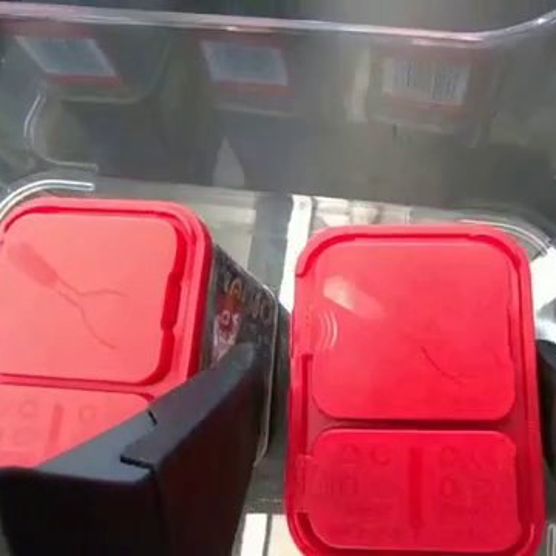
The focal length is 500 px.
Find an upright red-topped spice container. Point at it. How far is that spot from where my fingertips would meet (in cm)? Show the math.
Where the fingertips would meet: at (393, 370), depth ≈ 11.0 cm
Upright red-topped spice container: at (414, 363), depth ≈ 9.5 cm
Ahead = object depth - fingertip depth = 9.5 - 11.0 = -1.5 cm
Right of the fingertips ≈ 0.3 cm
Down from the fingertips ≈ -0.4 cm
Straight-line distance = sqrt(ahead^2 + right^2 + down^2) = sqrt((-1.5)^2 + 0.3^2 + (-0.4)^2) = 1.6 cm
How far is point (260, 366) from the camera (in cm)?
9.8
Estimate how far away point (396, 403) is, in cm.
9.3
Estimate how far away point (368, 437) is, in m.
0.093
